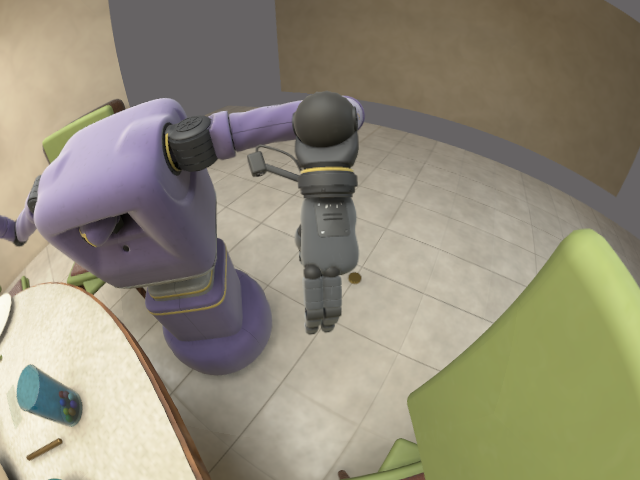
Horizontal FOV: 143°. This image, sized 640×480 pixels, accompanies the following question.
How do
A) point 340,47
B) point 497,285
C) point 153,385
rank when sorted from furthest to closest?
point 340,47 → point 497,285 → point 153,385

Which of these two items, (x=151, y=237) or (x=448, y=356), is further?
(x=448, y=356)

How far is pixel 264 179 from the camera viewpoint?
2260 mm

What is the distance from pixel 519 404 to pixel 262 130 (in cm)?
56.8

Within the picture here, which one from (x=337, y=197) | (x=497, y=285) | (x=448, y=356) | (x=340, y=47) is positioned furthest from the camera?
(x=340, y=47)

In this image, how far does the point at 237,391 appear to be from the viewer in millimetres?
999

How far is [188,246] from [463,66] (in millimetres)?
4441

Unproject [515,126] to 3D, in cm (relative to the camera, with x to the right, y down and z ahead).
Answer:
(316.4, -183.7, 302.8)

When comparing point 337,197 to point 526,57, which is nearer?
point 337,197

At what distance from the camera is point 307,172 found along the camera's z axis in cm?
25.7

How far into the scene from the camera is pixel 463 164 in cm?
249.0

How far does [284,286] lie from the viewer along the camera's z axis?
143.0cm

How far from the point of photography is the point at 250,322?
1.054 m

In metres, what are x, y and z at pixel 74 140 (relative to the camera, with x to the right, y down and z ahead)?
(-0.647, -0.262, 0.419)

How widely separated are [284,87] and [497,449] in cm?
608.6

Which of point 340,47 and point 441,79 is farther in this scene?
point 340,47

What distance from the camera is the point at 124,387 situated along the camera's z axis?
1.138ft

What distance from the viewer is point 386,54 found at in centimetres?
348.6

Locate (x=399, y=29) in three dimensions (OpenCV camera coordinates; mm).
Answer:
(1296, -3433, 3062)

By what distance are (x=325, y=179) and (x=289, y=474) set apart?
1130 mm

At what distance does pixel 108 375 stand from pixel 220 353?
2.048 ft

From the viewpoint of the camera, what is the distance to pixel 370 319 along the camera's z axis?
1.267m

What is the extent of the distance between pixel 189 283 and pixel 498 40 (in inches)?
183.37
